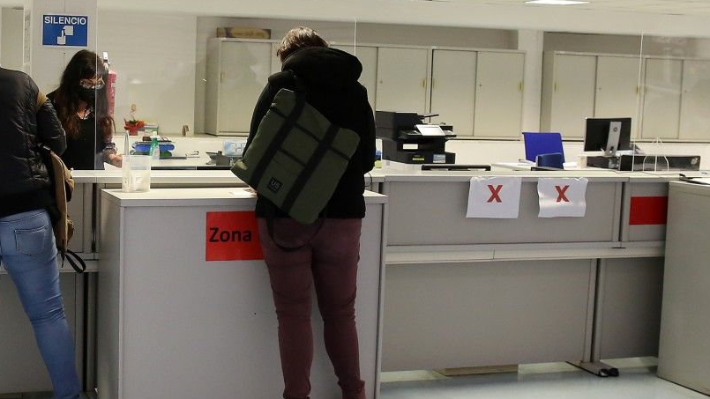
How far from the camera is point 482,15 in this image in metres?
12.5

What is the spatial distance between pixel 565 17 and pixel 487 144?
2.19m

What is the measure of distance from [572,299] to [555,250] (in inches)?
12.7

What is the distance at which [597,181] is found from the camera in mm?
5340

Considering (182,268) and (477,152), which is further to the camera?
(477,152)

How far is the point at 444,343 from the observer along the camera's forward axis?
5.17m

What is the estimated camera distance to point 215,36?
10.5m

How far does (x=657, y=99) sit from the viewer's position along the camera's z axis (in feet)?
41.6

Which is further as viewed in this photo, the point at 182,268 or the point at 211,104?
the point at 211,104

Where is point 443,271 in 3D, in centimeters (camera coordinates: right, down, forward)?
(41, 34, 513)

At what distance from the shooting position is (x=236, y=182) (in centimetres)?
448

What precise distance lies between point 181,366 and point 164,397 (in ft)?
0.44

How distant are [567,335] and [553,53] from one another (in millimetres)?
7819

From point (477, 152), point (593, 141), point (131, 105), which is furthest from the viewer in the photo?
point (477, 152)

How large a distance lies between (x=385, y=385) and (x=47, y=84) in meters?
3.88

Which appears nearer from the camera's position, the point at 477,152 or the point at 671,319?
the point at 671,319

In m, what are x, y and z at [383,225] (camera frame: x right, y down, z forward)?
(0.11, 0.11, 4.28)

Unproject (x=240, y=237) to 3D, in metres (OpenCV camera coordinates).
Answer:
(-0.44, 0.15, 4.05)

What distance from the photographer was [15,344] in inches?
170

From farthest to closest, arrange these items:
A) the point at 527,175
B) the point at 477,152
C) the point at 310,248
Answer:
the point at 477,152
the point at 527,175
the point at 310,248

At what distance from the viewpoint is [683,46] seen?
45.2 ft

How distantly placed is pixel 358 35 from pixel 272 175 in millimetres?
7972

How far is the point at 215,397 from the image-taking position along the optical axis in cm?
410
